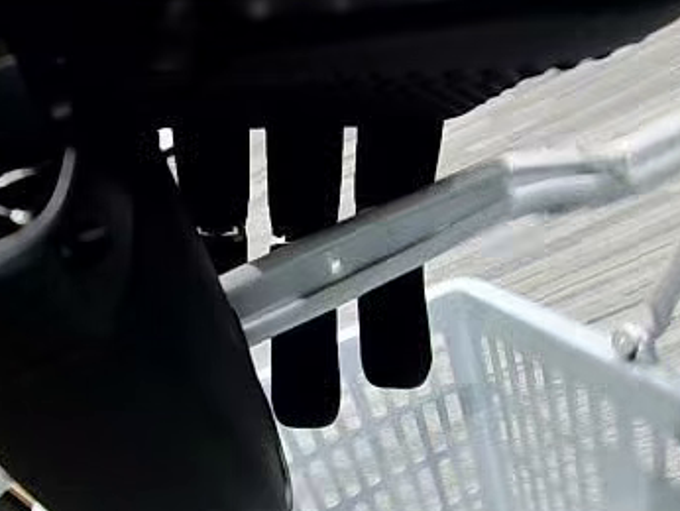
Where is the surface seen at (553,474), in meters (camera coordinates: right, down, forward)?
(0.101, 0.106, 0.294)

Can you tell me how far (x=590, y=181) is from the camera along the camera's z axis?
0.13 m

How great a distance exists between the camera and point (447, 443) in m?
0.34

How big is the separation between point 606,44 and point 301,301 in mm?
53

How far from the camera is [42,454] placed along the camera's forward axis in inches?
2.52

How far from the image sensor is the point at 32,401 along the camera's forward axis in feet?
0.20

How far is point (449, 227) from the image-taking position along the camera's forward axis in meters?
0.10

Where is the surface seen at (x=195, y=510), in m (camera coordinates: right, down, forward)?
(-0.020, 0.034, 0.076)

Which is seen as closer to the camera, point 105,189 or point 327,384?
point 105,189

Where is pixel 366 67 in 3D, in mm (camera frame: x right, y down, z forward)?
(2, -19, 63)

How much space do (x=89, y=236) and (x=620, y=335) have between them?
0.22 m

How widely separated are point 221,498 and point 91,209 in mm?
43

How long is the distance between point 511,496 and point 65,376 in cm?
32.5

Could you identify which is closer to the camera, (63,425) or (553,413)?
(63,425)

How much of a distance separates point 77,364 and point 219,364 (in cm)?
1.8

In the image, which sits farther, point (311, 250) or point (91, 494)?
point (311, 250)

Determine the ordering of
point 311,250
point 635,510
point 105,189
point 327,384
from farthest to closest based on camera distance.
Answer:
1. point 635,510
2. point 327,384
3. point 311,250
4. point 105,189

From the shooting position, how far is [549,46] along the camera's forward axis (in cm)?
6.6

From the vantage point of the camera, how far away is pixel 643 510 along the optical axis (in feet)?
0.77

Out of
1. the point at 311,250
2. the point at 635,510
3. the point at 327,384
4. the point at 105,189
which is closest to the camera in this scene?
the point at 105,189

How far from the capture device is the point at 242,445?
0.08 meters

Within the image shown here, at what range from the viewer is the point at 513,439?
31.8cm

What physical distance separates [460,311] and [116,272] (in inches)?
11.18
